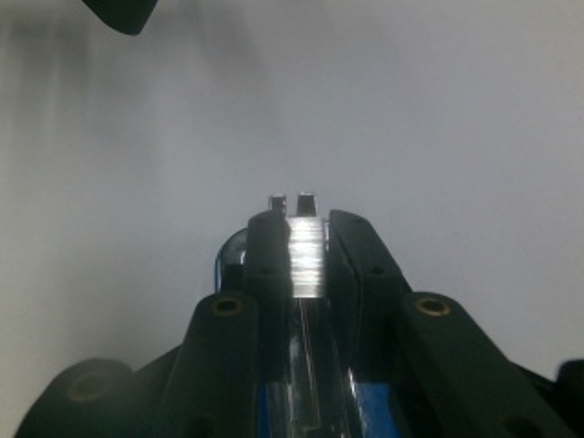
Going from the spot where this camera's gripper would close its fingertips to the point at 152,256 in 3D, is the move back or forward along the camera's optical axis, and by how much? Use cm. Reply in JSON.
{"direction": "forward", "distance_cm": 4.3}

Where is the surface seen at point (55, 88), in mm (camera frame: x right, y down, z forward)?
(-127, -70, 205)

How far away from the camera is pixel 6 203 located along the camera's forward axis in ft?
0.549

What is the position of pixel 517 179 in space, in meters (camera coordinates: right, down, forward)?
(0.099, -0.017, 0.179)

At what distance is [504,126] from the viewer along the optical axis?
0.641 ft

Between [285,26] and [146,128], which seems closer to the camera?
[146,128]

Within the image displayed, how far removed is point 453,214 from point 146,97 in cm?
15.9

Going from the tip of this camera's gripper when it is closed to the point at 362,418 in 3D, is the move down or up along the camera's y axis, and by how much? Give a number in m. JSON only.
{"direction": "down", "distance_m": 0.032}

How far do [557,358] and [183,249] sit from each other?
0.140 m

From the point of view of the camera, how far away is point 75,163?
0.588 feet

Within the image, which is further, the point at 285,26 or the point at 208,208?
the point at 285,26

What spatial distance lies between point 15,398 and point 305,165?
5.56 inches

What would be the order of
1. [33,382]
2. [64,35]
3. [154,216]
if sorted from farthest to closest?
[64,35] > [154,216] > [33,382]

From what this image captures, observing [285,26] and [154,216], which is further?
[285,26]

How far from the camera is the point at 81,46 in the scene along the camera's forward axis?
22.3cm

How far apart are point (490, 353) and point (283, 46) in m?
0.206

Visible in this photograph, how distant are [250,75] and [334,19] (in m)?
0.070

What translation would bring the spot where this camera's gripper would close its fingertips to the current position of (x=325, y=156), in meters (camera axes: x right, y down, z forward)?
(0.013, -0.035, 0.071)

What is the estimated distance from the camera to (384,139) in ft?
0.622

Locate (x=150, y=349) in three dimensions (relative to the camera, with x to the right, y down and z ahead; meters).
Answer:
(-0.050, 0.046, 0.137)

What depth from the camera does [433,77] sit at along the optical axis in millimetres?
212

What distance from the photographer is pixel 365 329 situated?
75 millimetres

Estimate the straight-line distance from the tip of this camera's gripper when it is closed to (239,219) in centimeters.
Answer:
5.8

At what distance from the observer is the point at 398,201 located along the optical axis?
0.565ft

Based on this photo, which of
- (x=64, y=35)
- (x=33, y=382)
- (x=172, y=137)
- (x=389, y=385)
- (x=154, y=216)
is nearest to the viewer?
(x=389, y=385)

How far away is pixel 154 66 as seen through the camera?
0.704 ft
